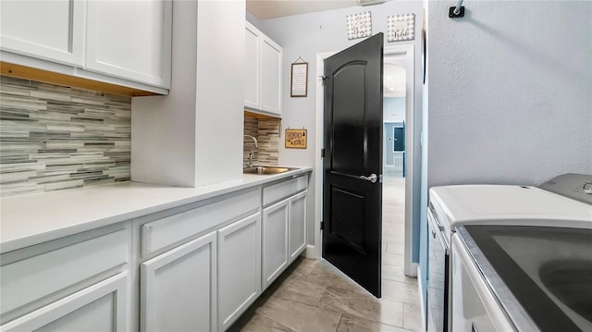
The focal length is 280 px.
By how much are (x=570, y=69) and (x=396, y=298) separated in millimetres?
1767

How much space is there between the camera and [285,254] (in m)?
2.38

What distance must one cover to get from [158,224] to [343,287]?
5.55 feet

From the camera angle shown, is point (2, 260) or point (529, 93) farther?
point (529, 93)

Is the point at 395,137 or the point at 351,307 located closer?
the point at 351,307

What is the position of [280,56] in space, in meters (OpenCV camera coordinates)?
(-0.16, -1.14, 2.95)

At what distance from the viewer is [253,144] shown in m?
3.07

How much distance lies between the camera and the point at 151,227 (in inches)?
42.5

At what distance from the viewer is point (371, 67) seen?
217cm

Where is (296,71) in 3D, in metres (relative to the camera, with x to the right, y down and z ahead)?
(0.00, -1.00, 2.97)

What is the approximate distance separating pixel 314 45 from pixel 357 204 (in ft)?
5.55

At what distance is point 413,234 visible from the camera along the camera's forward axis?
8.37ft

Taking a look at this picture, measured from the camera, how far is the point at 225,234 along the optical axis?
1532 mm

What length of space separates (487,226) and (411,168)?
5.96 ft

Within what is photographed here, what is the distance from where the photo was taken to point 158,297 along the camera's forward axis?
1.13 meters

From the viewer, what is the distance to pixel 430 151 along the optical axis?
1.54m

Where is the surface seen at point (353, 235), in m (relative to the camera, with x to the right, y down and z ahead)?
(0.49, 0.59, 2.40)

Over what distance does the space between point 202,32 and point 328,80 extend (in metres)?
1.45

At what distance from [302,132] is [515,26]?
1.89m

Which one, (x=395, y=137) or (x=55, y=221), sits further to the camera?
(x=395, y=137)

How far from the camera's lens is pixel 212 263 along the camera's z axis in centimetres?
144

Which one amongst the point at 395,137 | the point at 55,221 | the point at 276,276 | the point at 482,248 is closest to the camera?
the point at 482,248

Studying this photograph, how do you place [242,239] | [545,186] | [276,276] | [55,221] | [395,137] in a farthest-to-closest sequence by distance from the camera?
1. [395,137]
2. [276,276]
3. [242,239]
4. [545,186]
5. [55,221]
